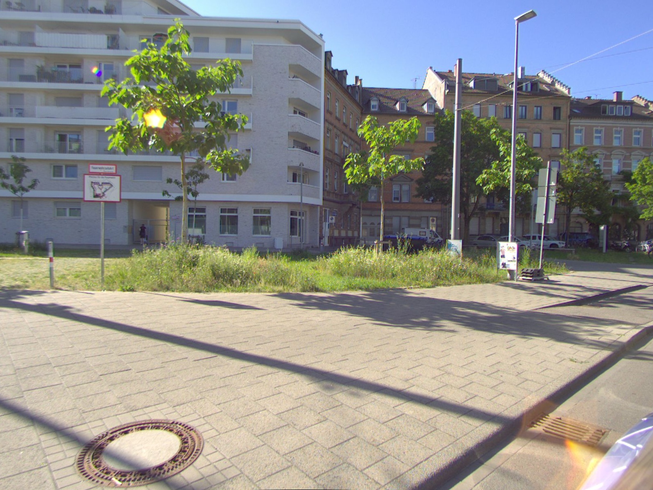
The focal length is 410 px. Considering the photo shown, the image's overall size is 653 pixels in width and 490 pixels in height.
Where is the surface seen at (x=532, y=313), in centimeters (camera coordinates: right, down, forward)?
(391, 125, 794)

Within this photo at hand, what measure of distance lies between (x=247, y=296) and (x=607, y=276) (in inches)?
580

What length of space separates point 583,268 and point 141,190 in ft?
102

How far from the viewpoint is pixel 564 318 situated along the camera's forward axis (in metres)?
7.55

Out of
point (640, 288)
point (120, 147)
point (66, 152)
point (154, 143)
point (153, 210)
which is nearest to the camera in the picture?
point (154, 143)

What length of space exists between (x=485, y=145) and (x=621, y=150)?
106ft

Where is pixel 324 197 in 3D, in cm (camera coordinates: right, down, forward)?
(-20, -428, 3829)

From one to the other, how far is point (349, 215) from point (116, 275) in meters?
38.7

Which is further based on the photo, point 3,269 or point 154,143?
point 3,269

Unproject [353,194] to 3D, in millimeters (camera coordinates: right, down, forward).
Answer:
(2785, -5145, 43079)

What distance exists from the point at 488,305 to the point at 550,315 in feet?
3.58

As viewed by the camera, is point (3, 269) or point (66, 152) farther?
point (66, 152)

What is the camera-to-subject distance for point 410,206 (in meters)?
50.4

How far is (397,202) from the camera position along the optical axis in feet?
165

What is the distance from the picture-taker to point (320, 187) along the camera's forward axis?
121 feet

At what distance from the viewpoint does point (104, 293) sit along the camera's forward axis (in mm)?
7740

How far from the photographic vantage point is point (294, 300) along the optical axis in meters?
7.93

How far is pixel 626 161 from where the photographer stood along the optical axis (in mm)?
53063

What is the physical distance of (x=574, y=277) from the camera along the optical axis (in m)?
15.3

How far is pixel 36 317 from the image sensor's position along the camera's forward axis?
18.6 ft

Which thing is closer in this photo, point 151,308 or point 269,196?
point 151,308

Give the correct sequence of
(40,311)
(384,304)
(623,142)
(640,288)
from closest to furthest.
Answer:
(40,311), (384,304), (640,288), (623,142)

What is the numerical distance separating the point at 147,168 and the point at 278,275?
91.1 feet
